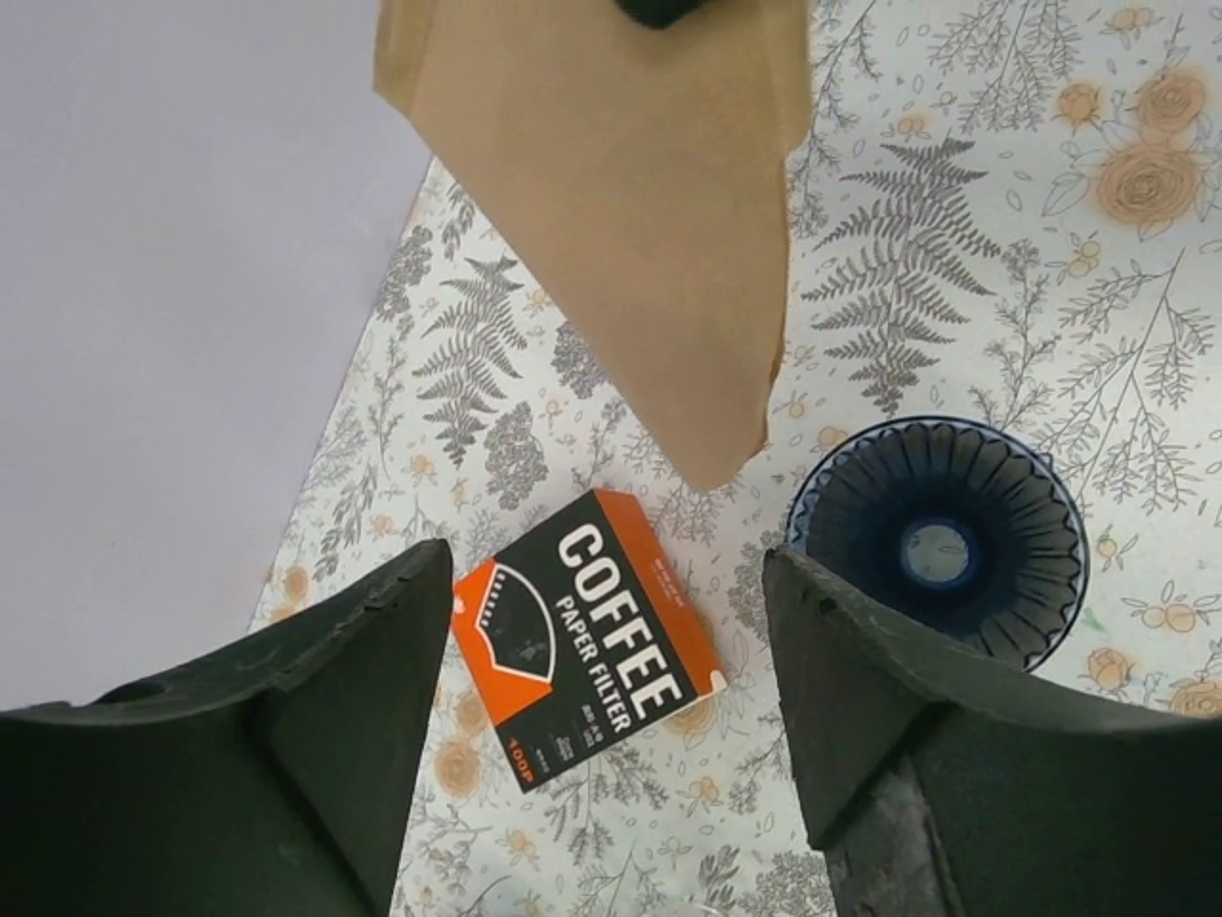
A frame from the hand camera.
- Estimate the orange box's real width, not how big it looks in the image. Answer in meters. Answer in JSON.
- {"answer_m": 0.135}
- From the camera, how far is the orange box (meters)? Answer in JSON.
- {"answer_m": 0.418}
